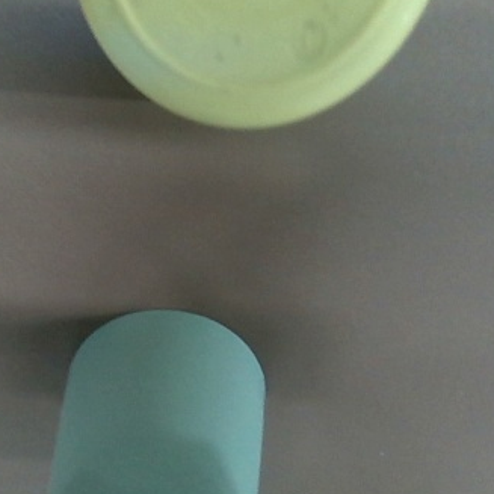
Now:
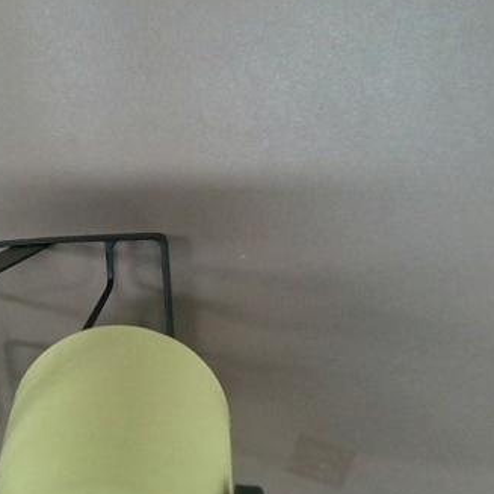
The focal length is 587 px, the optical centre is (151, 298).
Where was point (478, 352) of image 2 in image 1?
out of view
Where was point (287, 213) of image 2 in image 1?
out of view
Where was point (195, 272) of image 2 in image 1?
out of view
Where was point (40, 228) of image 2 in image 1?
out of view
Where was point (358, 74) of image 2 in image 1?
out of view
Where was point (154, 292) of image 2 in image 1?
out of view
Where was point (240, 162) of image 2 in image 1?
out of view
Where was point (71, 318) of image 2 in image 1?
out of view
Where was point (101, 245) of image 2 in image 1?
out of view
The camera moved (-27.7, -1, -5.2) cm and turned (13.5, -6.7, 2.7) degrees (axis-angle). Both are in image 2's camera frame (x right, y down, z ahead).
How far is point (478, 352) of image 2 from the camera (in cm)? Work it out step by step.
In image 1: out of view, so can't triangulate
Depth by eye ~ 27.0 cm
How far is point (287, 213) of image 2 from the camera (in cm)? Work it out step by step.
In image 1: out of view, so can't triangulate
Depth by eye ~ 26.8 cm
